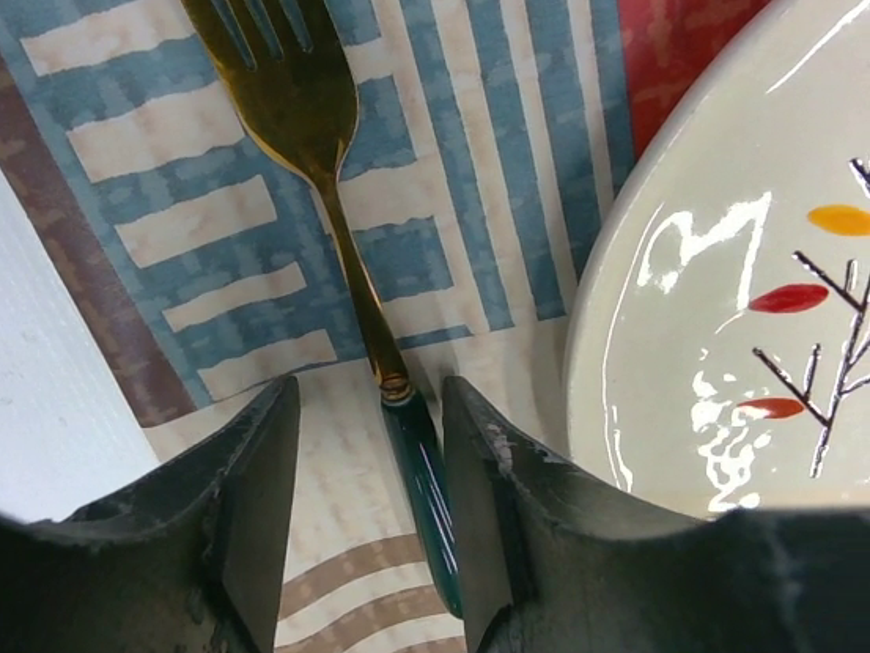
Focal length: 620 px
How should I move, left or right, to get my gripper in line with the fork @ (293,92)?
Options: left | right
left

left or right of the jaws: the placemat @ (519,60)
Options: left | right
right

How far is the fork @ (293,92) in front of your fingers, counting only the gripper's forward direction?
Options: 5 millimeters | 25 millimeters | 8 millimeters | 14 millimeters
25 millimeters

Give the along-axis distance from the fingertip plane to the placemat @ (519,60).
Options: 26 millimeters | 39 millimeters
26 millimeters

